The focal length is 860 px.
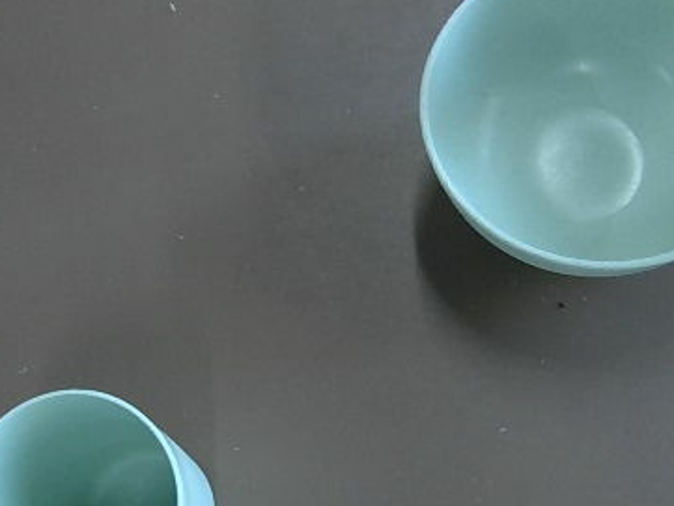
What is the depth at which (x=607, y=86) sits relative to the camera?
37.7 cm

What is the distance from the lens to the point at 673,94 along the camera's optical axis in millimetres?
364

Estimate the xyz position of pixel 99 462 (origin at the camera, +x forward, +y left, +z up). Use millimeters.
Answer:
(347, 97, -86)

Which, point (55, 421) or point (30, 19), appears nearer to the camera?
point (55, 421)

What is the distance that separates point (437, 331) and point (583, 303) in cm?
6.2

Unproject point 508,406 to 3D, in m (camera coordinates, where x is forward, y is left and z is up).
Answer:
(0.350, -0.070, -0.063)

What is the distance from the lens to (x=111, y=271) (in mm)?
391

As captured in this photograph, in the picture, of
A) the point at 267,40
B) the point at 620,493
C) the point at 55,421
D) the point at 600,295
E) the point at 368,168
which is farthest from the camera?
the point at 267,40

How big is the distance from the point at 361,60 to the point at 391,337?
0.134 m

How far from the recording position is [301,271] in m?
0.380

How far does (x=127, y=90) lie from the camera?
0.421 m

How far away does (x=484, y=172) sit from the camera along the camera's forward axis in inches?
14.52

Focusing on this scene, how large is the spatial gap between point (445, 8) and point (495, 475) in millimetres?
217

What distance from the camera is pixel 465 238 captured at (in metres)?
0.377

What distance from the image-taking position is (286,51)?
41.8 centimetres

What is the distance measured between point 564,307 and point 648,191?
5.9cm

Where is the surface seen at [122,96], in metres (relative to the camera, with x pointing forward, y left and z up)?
(0.420, 0.103, 0.074)

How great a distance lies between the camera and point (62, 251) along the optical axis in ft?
1.303

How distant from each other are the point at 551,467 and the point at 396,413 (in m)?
0.066

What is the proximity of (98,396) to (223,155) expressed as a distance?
153 mm

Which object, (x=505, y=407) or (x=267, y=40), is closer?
(x=505, y=407)

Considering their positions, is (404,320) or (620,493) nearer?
(620,493)

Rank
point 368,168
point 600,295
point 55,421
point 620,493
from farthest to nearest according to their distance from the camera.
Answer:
point 368,168
point 600,295
point 620,493
point 55,421
